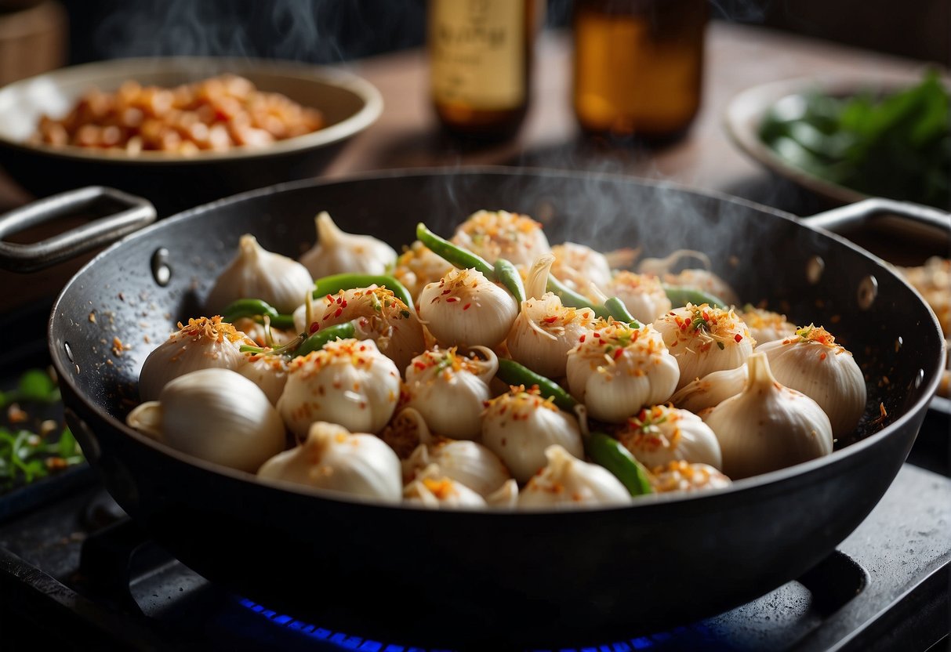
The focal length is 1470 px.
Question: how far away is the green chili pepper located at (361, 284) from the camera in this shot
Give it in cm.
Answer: Approx. 63 centimeters.

